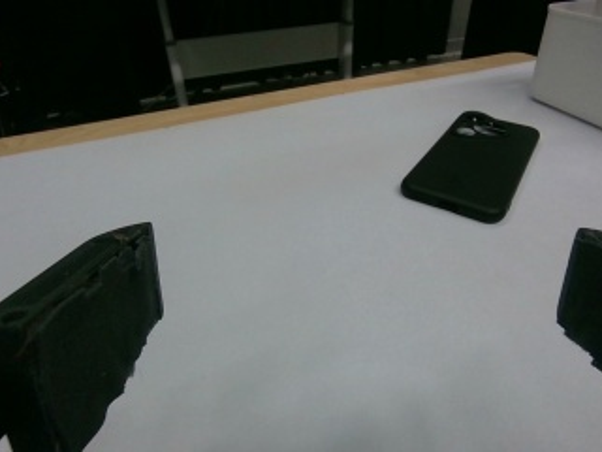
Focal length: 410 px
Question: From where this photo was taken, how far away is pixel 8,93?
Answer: 1.465 m, roughly.

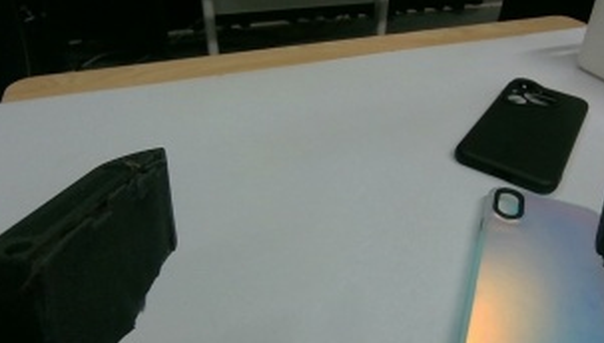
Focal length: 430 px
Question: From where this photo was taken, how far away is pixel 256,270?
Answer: 0.246 m, roughly.

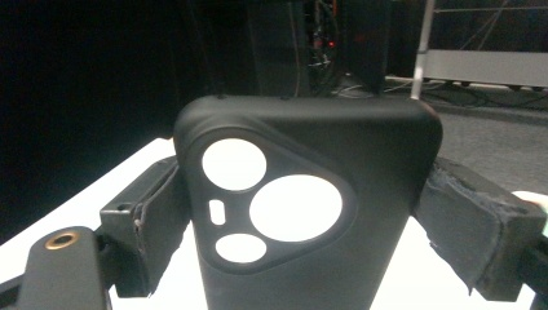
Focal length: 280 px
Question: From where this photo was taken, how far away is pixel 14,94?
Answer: 0.836 m, roughly.

